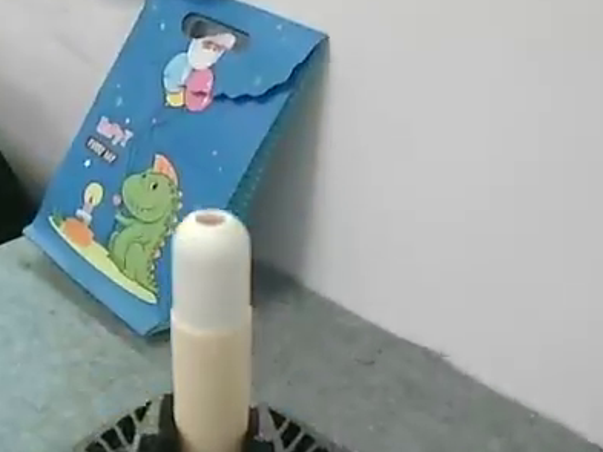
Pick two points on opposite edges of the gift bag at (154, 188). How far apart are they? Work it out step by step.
Physical size: about 26.4 cm
Opposite edges: (97, 298), (249, 6)
Size in the image = sqrt((249 - 97)^2 + (298 - 6)^2) = 329 px
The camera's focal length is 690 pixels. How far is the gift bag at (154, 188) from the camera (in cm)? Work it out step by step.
Depth = focal length * physical size / size in the image = 690 * 26.4 / 329 = 55.4 cm
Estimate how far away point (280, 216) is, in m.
0.608
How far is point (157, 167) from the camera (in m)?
0.569
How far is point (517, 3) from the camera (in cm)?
40.8
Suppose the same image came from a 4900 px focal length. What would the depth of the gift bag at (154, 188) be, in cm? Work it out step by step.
Depth = focal length * physical size / size in the image = 4900 * 26.4 / 329 = 393.2 cm
